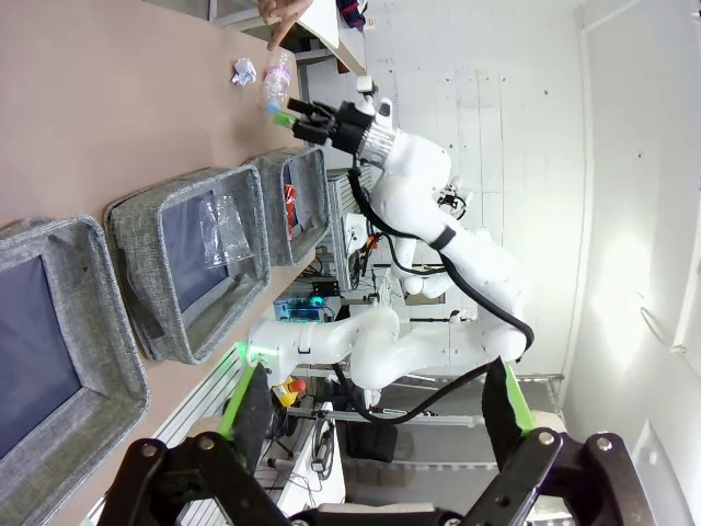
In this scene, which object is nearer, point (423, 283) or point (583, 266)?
point (423, 283)

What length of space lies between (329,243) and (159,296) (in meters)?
1.697

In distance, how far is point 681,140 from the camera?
1578 mm

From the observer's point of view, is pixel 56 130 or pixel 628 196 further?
pixel 628 196

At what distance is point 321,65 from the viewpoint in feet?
11.349

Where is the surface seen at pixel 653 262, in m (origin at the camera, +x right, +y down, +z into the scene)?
(1.920, -0.049, 2.043)

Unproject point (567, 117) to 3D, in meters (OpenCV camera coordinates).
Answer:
(1.967, -1.399, 3.108)

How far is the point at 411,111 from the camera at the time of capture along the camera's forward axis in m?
3.426

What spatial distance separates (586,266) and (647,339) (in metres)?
1.400

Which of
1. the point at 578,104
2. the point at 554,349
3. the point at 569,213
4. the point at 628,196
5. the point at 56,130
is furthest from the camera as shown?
the point at 554,349

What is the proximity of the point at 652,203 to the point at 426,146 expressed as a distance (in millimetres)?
2221

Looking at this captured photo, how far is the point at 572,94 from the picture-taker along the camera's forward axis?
9.902ft

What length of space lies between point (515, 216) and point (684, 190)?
1.927m

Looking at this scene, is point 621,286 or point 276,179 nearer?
point 276,179

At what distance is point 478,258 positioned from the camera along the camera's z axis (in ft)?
2.398

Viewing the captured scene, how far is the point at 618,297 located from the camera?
2599 mm

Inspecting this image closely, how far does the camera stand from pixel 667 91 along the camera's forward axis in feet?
5.337

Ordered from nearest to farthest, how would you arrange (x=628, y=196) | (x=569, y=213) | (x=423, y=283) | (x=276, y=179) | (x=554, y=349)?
1. (x=276, y=179)
2. (x=423, y=283)
3. (x=628, y=196)
4. (x=569, y=213)
5. (x=554, y=349)

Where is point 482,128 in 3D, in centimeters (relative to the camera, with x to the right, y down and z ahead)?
(117.1, -128.6, 334.5)

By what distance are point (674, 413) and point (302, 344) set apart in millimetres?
2163

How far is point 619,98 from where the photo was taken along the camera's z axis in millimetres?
2303

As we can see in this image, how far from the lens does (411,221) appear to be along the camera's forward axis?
0.722m

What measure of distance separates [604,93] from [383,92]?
6.464ft
